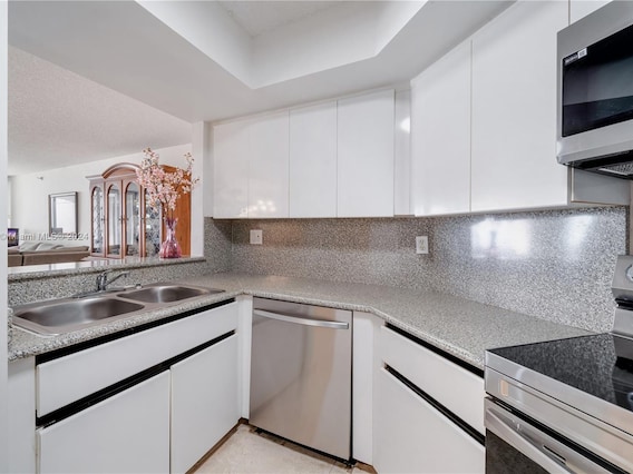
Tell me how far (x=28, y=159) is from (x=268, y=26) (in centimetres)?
584

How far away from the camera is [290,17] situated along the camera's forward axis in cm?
162

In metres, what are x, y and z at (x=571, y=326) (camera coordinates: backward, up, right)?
(-1.16, -0.33, 0.94)

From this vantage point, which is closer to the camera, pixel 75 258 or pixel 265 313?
pixel 265 313

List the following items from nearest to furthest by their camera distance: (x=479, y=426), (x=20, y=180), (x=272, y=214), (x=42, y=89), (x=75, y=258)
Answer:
(x=479, y=426)
(x=272, y=214)
(x=42, y=89)
(x=75, y=258)
(x=20, y=180)

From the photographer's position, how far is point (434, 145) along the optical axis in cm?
144

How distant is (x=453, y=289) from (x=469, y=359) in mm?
839

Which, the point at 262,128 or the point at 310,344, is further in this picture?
the point at 262,128

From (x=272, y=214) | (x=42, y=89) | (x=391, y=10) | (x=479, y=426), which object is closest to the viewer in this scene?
(x=479, y=426)

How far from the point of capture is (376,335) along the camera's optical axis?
1.46 meters

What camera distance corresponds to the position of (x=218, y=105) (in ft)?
6.47

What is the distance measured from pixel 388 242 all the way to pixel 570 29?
1299mm

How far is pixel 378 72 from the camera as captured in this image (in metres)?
1.60

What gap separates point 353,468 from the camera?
155cm

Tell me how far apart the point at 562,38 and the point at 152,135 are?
170 inches

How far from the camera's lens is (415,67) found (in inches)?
61.0

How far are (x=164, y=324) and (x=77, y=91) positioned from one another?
8.71 feet

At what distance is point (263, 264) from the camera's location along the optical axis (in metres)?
2.42

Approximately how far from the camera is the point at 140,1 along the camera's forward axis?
3.54ft

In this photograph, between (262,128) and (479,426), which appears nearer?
(479,426)

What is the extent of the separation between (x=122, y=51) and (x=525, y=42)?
5.38ft

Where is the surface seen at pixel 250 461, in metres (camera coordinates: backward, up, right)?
(-1.57, -1.20, -0.36)

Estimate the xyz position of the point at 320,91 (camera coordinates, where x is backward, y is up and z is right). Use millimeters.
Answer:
(-1811, 880, 18)
